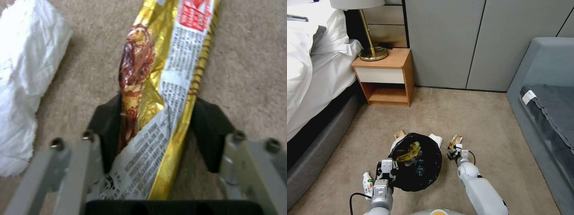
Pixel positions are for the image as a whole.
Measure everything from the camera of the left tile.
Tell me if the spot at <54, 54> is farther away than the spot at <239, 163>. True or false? True.
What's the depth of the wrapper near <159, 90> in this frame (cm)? Approximately 11.8 centimetres.
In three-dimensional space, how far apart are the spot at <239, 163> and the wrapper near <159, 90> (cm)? Approximately 6.6 centimetres.
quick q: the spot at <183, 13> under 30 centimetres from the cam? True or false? True.
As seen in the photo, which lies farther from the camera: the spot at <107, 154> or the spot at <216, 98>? The spot at <216, 98>.
